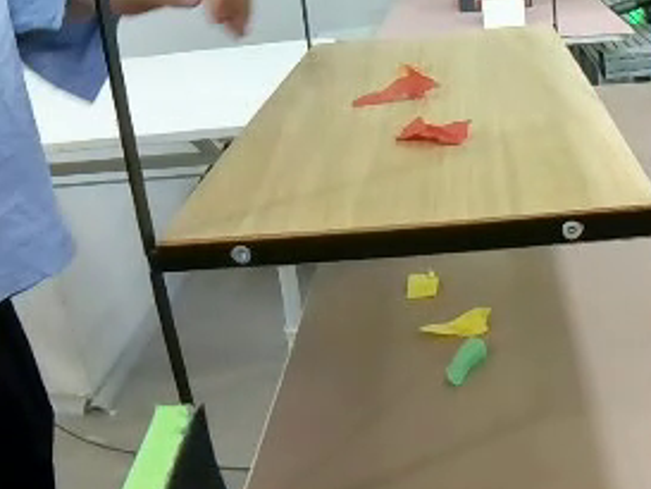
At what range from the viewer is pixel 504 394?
48.8 centimetres

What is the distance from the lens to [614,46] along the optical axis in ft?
6.11

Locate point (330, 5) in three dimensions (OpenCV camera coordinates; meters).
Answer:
(0.012, -0.972, 3.419)

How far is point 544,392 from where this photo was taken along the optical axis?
19.06 inches

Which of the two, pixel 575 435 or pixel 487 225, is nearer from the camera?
pixel 487 225

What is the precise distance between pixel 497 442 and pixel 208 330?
1.91 metres

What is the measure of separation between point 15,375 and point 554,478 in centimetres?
45.5

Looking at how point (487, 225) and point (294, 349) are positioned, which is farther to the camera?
point (294, 349)

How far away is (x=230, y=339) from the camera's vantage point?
7.399 feet

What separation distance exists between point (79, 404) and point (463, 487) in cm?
176.4

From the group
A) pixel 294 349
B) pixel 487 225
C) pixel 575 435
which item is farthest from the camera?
pixel 294 349

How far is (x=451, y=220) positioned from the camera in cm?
31.9

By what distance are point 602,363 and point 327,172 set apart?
22.5 cm

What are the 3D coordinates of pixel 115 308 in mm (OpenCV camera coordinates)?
(-540, 169, 2167)

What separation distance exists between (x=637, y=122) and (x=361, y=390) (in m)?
0.52

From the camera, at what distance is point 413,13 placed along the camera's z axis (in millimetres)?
2280

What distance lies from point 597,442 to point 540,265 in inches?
8.79

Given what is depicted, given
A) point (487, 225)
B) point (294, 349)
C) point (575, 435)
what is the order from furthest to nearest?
point (294, 349)
point (575, 435)
point (487, 225)

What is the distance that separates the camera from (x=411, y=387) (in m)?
0.51

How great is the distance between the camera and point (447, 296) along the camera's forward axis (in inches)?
24.08

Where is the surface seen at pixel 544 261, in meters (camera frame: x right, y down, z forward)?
(0.166, 0.014, 0.639)

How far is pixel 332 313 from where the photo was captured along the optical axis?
61.4 centimetres
